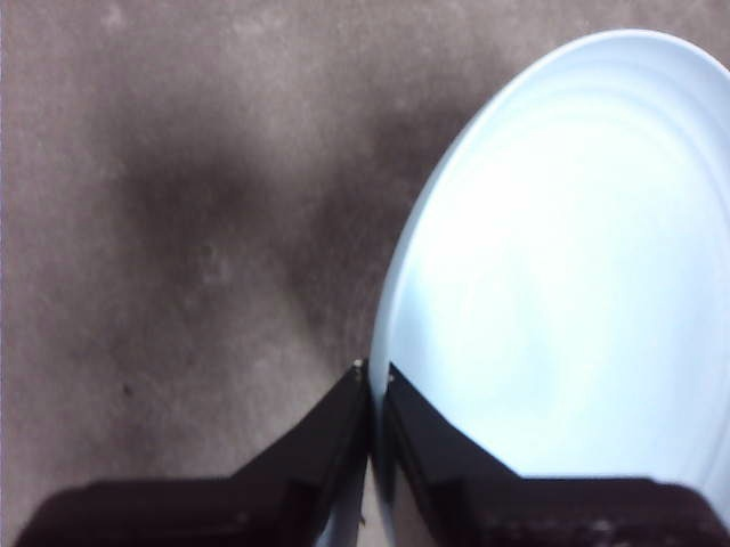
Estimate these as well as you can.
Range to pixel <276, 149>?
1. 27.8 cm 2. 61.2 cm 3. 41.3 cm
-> 1
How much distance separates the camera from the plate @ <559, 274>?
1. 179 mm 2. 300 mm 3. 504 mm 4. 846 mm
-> 1
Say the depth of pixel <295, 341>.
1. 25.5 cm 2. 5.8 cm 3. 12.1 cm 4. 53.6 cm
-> 1
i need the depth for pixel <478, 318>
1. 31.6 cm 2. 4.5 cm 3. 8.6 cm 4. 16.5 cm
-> 4
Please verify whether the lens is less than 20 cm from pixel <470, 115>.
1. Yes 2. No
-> 2
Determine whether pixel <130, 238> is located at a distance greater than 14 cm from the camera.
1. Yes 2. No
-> 1
